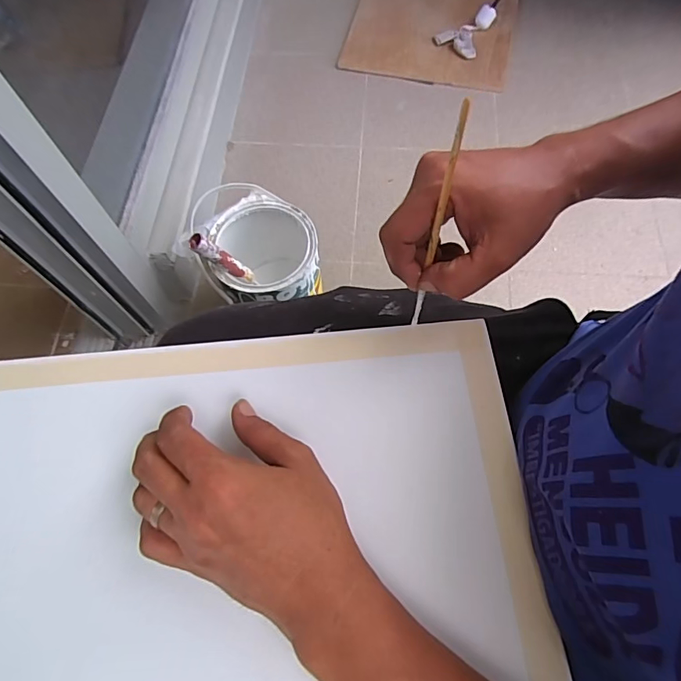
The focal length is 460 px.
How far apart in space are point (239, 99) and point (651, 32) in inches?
40.52

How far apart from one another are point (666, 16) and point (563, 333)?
1261 mm

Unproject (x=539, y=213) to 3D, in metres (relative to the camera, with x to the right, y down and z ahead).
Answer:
(0.124, -0.079, 0.288)

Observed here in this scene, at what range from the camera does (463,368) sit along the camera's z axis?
1.165 ft

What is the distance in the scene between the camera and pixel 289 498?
0.26 metres

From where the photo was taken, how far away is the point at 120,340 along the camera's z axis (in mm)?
833

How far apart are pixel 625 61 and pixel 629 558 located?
1.30 meters

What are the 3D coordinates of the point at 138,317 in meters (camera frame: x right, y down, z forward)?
(-0.353, -0.040, 0.802)

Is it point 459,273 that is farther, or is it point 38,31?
point 38,31

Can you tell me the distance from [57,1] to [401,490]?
1578 mm

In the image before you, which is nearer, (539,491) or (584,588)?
(584,588)

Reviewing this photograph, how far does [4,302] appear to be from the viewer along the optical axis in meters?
0.89

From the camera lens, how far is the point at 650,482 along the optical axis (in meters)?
0.23

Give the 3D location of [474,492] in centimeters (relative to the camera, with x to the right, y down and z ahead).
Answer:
(9.5, 10.8, 32.7)

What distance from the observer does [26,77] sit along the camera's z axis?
105.6 centimetres

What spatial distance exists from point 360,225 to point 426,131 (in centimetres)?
30.2

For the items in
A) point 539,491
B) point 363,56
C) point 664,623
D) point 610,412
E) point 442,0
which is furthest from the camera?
point 442,0

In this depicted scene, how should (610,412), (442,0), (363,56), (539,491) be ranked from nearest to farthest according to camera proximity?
(610,412) → (539,491) → (363,56) → (442,0)

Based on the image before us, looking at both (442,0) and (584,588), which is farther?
(442,0)

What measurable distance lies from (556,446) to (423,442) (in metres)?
0.10

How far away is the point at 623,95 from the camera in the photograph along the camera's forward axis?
108.2 centimetres

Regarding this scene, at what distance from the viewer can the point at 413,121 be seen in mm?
1068

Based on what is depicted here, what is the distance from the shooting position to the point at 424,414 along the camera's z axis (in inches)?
13.99
